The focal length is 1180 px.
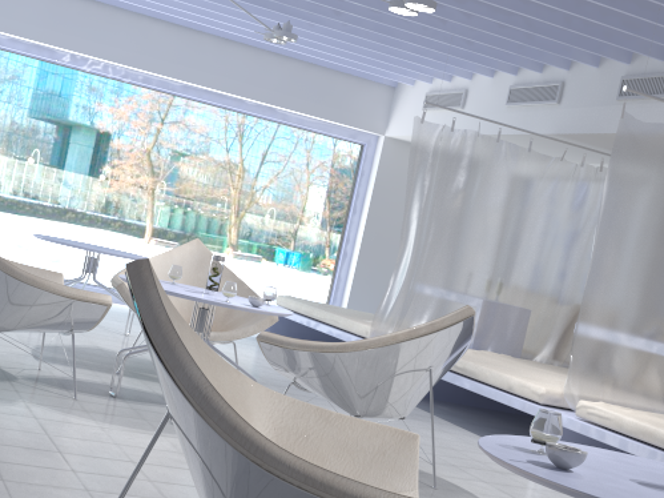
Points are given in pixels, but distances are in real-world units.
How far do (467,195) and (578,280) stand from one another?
1124mm

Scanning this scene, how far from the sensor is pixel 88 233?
1180 centimetres

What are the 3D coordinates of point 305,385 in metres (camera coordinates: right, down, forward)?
(-0.11, 0.57, 4.90)

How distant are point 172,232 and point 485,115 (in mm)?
4064

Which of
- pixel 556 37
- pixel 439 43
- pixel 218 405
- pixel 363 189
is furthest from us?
pixel 363 189

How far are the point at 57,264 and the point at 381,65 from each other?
3904 millimetres

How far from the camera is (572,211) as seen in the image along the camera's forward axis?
8.53m

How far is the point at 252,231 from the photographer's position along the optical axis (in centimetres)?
1246

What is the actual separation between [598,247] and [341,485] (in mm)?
4271

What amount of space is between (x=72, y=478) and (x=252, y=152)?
897cm

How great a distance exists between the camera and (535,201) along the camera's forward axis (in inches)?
333

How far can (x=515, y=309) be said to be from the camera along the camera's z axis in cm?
845

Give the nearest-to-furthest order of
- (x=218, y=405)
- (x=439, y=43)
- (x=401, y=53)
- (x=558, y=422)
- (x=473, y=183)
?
(x=218, y=405), (x=558, y=422), (x=473, y=183), (x=439, y=43), (x=401, y=53)

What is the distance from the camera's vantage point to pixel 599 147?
28.1 feet

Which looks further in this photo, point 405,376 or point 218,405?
point 405,376

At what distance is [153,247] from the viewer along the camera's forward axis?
39.6ft

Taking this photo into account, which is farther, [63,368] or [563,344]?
[563,344]

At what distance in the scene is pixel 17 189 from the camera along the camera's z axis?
37.7 feet

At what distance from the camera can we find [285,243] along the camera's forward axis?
12615 millimetres

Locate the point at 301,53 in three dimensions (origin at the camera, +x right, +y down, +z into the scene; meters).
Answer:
(-0.27, -1.73, 10.59)

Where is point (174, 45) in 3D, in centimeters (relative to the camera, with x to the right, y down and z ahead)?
(-134, -173, 1018)

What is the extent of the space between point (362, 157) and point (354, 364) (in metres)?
6.58

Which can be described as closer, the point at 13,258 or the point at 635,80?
the point at 635,80
